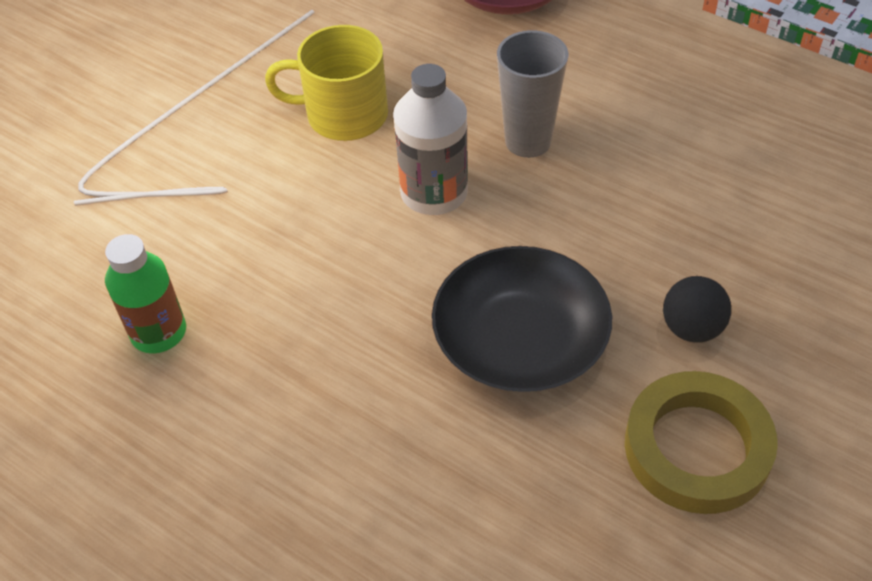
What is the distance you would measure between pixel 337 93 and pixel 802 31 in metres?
0.50

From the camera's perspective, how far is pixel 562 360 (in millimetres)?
907

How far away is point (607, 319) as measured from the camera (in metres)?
0.91

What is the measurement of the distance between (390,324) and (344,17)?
42.9 centimetres

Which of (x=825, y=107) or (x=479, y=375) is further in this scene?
(x=825, y=107)

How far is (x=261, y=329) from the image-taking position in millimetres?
944

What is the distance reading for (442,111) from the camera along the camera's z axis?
0.94m

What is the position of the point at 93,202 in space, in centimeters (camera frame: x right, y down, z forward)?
(-33.2, -8.5, 103.9)

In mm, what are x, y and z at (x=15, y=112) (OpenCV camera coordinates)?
(-441, -187, 1126)

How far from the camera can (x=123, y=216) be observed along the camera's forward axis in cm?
103.1

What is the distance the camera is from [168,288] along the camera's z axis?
893 mm

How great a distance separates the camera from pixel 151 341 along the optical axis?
3.012 ft

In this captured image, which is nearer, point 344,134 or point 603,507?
point 603,507

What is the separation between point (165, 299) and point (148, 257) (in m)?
0.04

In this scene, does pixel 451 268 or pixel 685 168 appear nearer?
pixel 451 268

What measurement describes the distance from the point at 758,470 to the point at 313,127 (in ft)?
1.81

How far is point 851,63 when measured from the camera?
1125mm
